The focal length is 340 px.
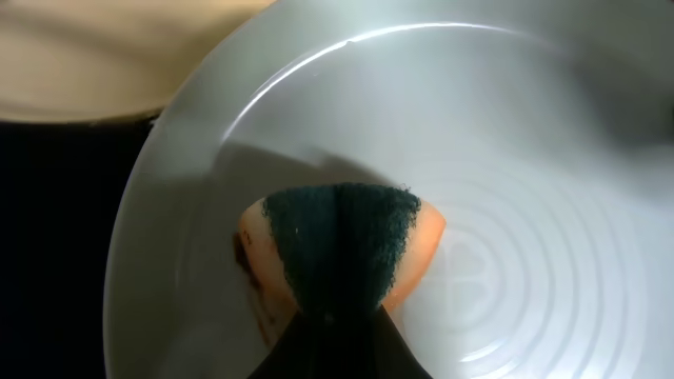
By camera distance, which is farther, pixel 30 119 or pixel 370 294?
pixel 30 119

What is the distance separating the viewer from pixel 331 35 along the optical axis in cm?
10.7

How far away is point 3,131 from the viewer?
0.343 feet

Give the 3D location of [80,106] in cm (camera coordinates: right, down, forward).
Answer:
(-8.5, -2.7, 11.2)

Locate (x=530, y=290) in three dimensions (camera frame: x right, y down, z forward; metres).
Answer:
(0.060, 0.031, 0.107)

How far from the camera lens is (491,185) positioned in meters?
0.108

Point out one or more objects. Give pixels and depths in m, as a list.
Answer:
- sponge [337, 247]: 0.079 m

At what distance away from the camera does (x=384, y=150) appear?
107 millimetres

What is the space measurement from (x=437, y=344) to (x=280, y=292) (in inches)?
2.00

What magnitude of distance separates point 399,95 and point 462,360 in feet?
0.269

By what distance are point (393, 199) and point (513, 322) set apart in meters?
0.057

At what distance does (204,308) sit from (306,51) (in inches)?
3.33

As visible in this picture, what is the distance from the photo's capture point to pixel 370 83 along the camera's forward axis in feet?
0.354

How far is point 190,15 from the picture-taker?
0.130 meters

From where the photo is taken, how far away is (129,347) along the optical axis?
0.305 ft

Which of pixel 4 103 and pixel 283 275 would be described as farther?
pixel 4 103

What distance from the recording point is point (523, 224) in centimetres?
11.0
